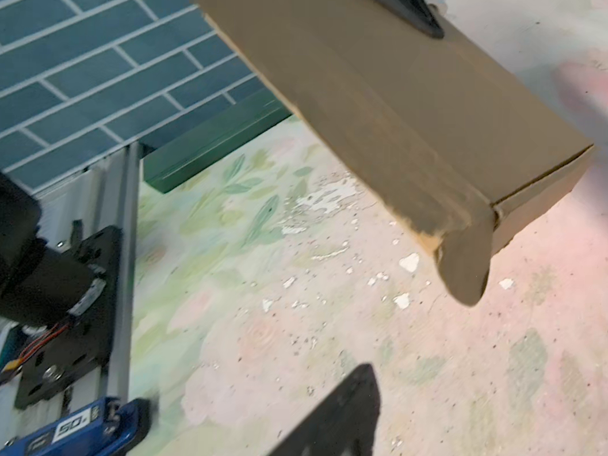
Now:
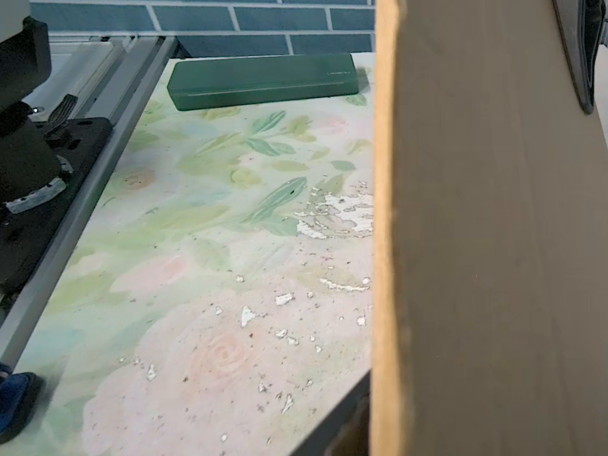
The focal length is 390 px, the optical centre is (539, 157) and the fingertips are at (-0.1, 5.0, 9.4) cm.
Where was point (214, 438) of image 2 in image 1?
[271, 382]
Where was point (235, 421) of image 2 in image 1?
[281, 367]
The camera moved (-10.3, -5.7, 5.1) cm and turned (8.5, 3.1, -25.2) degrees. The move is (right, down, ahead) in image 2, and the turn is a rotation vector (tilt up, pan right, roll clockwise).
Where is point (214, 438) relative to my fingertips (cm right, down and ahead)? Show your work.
In image 1: (271, 382)
Lens distortion: small
With the camera's turn undone = (271, 382) rotated by (-8.5, -3.1, 25.2) degrees = (121, 313)
Disparity in y = 313 - 438 = -125 px
Pixels from centre = 313 - 157 = 156 px
Depth = (focal length * move down - pixels from centre * move ahead) / disparity = (390 * (-5.7) - 156 * 5.1) / (-125) = (-2223 - 795.6) / (-125) = -3018.6 / (-125) = 24.1 cm
Right of the camera: about -20.2 cm
Down from the camera: about 16.2 cm
From the fingertips = (right, down, depth) - fingertips = (-20.2, 16.2, 24.1) - (-0.1, 5.0, 9.4) = (-20.1, 11.2, 14.7) cm
Between the fingers? no
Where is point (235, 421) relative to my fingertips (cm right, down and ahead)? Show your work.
In image 1: (281, 367)
Lens distortion: small
With the camera's turn undone = (281, 367) rotated by (-8.5, -3.1, 25.2) degrees = (142, 301)
Disparity in y = 301 - 421 = -120 px
Pixels from centre = 301 - 157 = 144 px
Depth = (focal length * move down - pixels from centre * move ahead) / disparity = (390 * (-5.7) - 144 * 5.1) / (-120) = (-2223 - 734.4) / (-120) = -2957.4 / (-120) = 24.6 cm
Right of the camera: about -19.3 cm
Down from the camera: about 15.6 cm
From the fingertips = (right, down, depth) - fingertips = (-19.3, 15.6, 24.6) - (-0.1, 5.0, 9.4) = (-19.2, 10.6, 15.2) cm
Between the fingers? no
